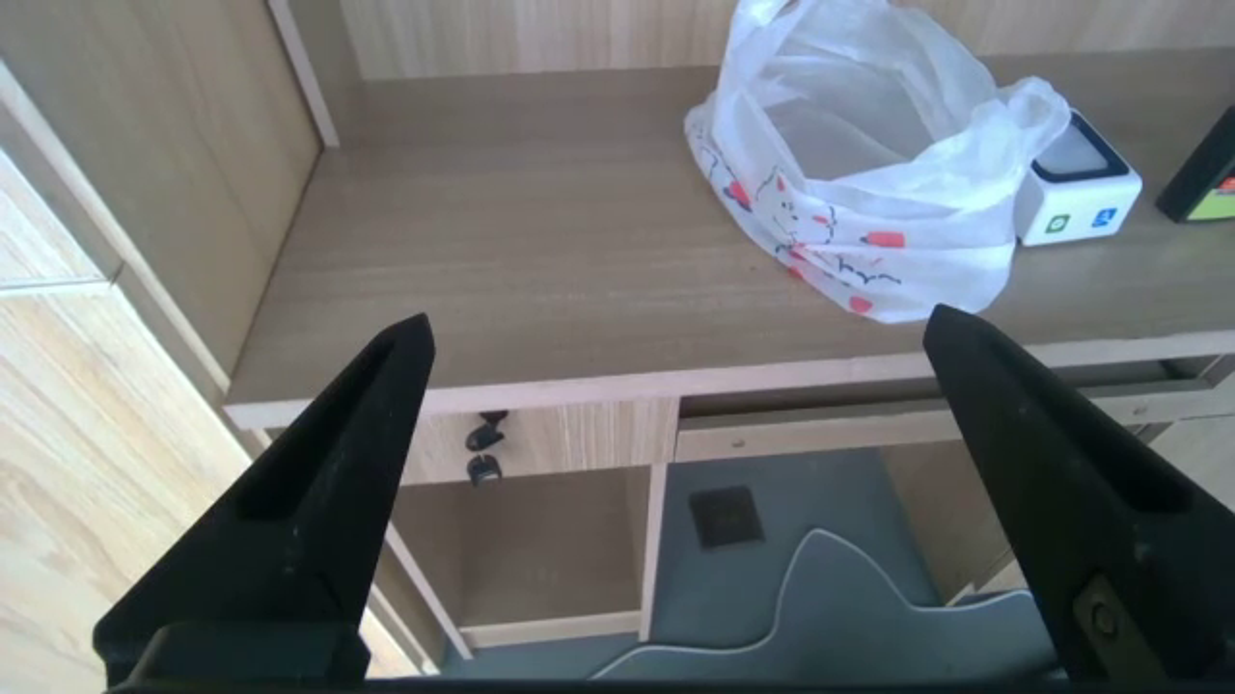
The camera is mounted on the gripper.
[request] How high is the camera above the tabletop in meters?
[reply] Around 0.350 m
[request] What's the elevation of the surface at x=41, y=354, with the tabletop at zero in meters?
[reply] Around 0.059 m
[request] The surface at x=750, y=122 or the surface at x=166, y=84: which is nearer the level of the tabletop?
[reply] The surface at x=750, y=122
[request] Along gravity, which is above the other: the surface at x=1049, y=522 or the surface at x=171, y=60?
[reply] The surface at x=1049, y=522
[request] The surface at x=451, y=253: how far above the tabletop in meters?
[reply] Around 0.000 m
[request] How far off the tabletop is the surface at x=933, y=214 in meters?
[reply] Around 0.103 m
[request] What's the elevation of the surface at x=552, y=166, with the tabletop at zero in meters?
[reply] Around 0.000 m
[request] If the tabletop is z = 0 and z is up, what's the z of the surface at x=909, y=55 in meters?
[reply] Around 0.100 m
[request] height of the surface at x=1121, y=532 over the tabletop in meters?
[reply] Around 0.279 m
